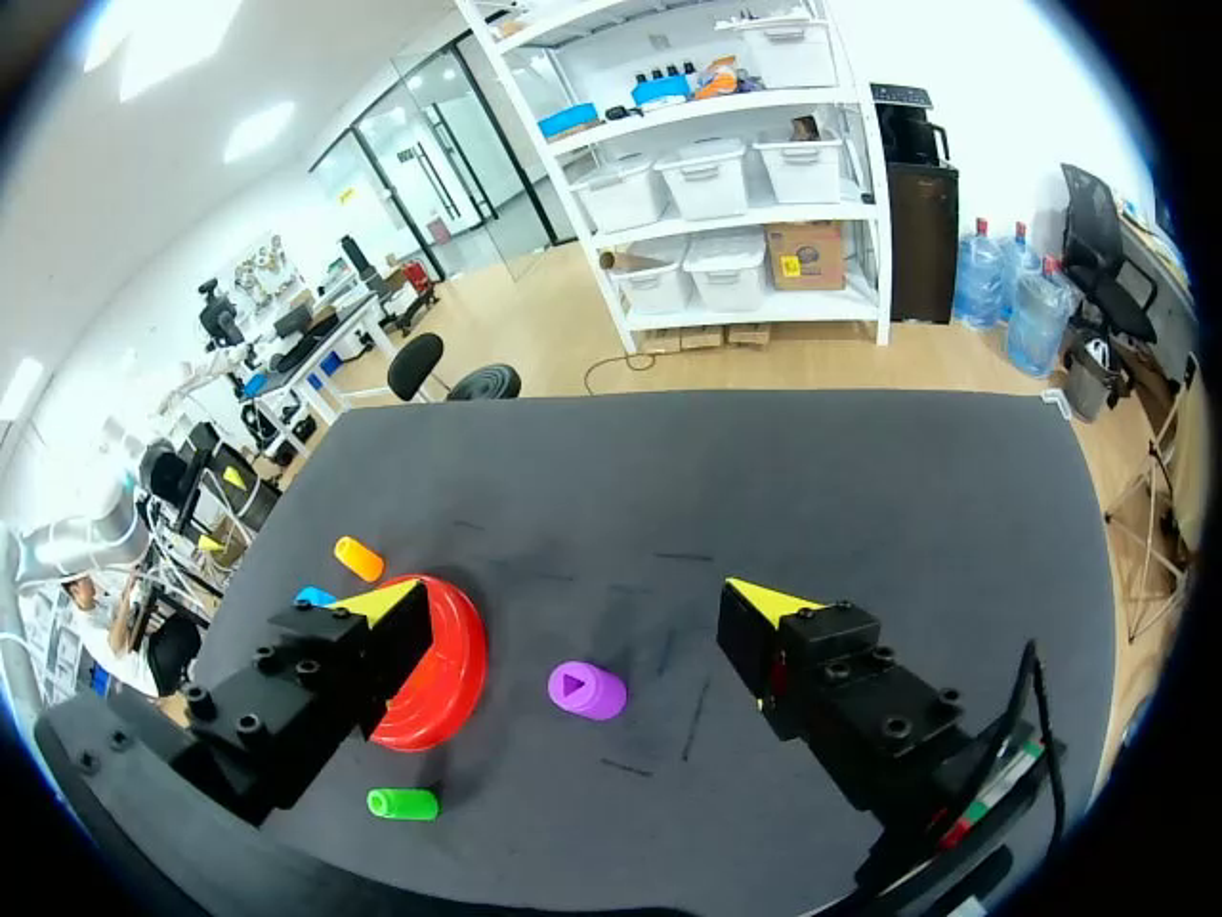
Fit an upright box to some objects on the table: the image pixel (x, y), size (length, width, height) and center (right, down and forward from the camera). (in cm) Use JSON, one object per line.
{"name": "purple cylinder", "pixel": [581, 688], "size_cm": [3.3, 3.3, 5.4], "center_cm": [-0.9, 14.9, 22.5]}

